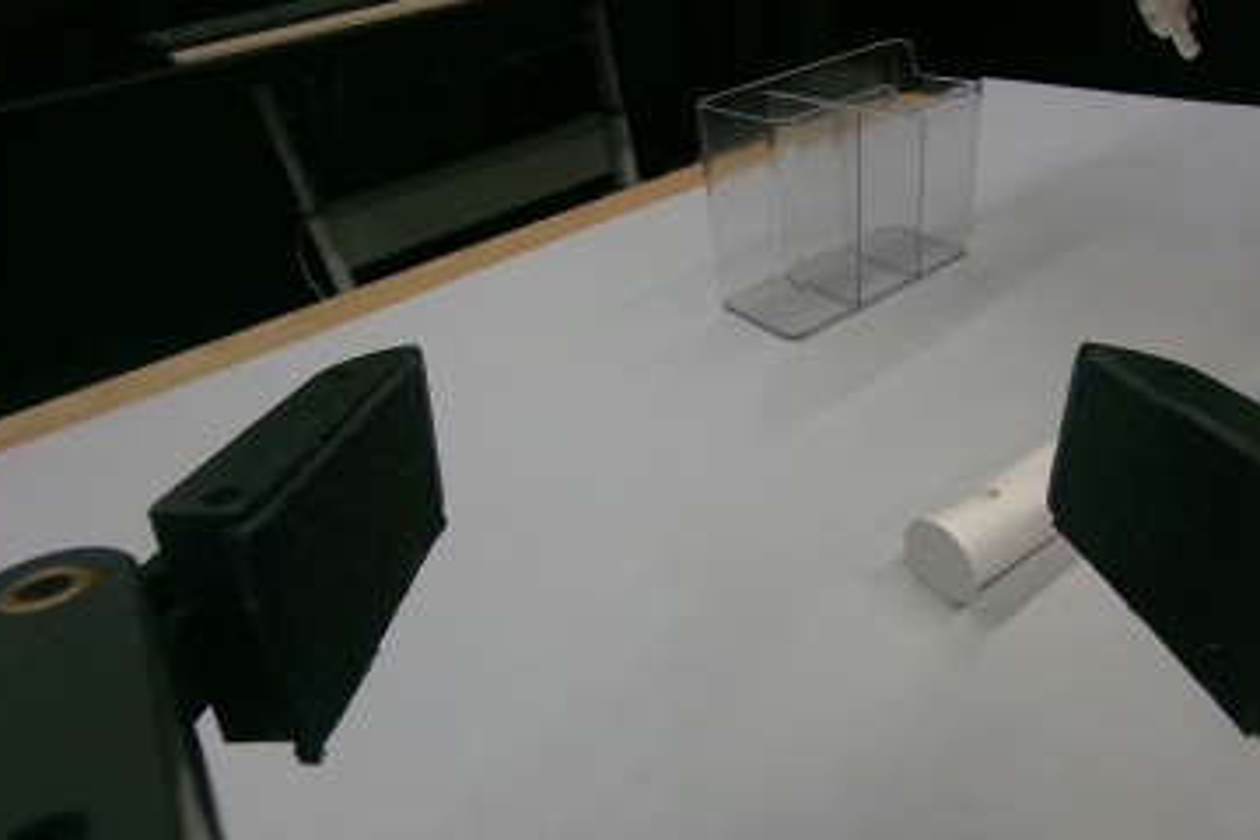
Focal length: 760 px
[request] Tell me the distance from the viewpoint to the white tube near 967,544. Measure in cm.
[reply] It's about 21 centimetres away.
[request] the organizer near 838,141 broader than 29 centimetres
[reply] no
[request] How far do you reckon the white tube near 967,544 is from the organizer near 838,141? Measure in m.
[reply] Looks like 0.19 metres.
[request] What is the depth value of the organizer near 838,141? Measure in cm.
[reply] Roughly 32 centimetres.
